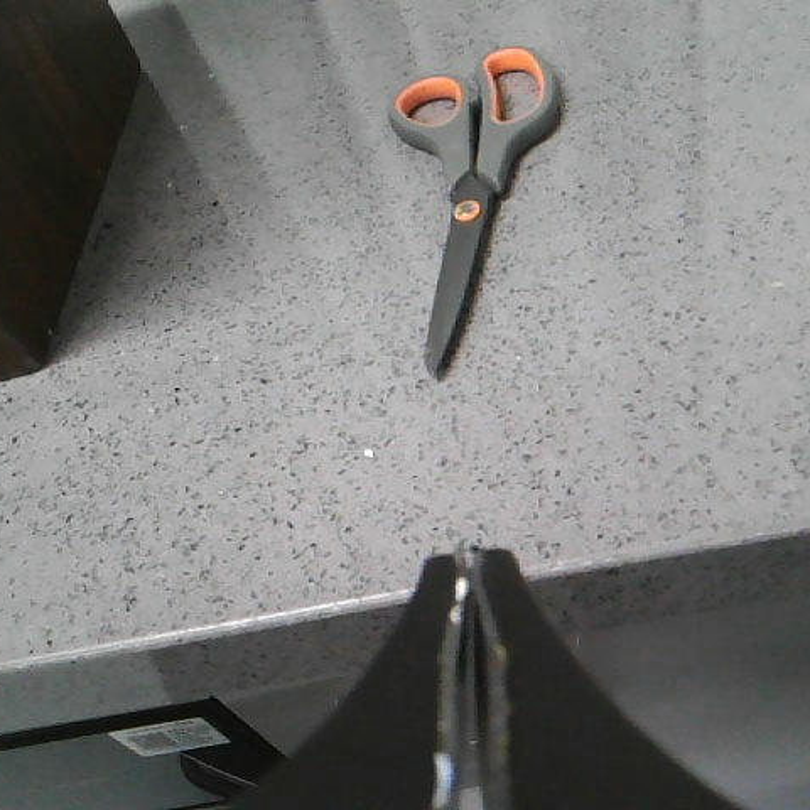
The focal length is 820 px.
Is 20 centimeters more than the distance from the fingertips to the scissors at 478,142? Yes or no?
no
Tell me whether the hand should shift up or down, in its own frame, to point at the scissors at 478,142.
up
